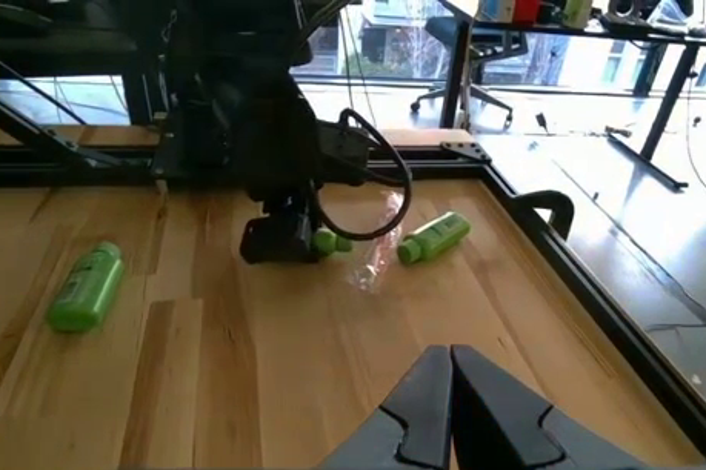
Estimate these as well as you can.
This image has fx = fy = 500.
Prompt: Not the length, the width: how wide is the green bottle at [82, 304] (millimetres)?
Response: 41 mm

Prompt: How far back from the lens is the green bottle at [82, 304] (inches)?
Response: 15.4 in

